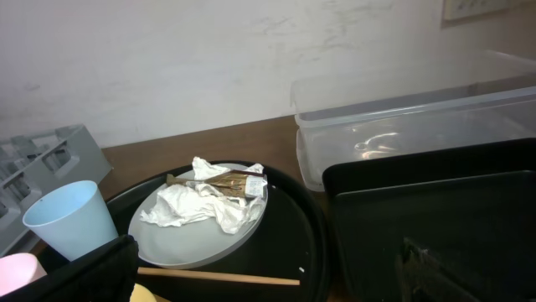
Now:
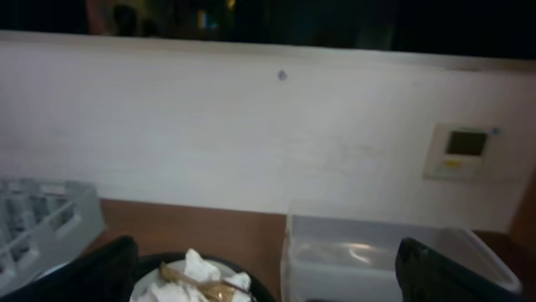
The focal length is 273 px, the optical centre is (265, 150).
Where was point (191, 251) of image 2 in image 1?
[196, 159]
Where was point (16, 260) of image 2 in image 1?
[19, 201]
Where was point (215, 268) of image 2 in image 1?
[225, 168]
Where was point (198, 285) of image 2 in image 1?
[207, 180]
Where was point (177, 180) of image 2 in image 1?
[172, 106]
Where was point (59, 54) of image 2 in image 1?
out of view
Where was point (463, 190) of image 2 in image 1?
[493, 27]
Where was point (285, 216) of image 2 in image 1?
[294, 115]
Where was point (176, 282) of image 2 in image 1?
[183, 184]
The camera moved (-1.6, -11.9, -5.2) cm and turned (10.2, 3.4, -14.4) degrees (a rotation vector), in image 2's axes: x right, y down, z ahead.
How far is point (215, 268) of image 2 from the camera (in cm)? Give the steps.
Match in image 1: (225, 168)
Lens distortion: small
With the camera's turn undone = (225, 168) rotated by (-10.2, -3.4, 14.4) degrees = (198, 205)
Parallax in y = 205 - 268 = -63 px
Pixels from centre = 205 - 150 = 55 px
Depth = (focal length * move down - pixels from centre * move ahead) / parallax = (273 * (-11.9) - 55 * (-5.2)) / (-63) = (-3248.7 - (-286)) / (-63) = -2962.7 / (-63) = 47.0 cm
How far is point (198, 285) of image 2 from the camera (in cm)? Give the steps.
Match in image 1: (207, 180)
Lens distortion: small
With the camera's turn undone = (207, 180) rotated by (-10.2, -3.4, 14.4) degrees = (176, 213)
Parallax in y = 213 - 285 = -72 px
Pixels from centre = 213 - 150 = 63 px
Depth = (focal length * move down - pixels from centre * move ahead) / parallax = (273 * (-11.9) - 63 * (-5.2)) / (-72) = (-3248.7 - (-327.6)) / (-72) = -2921.1 / (-72) = 40.6 cm
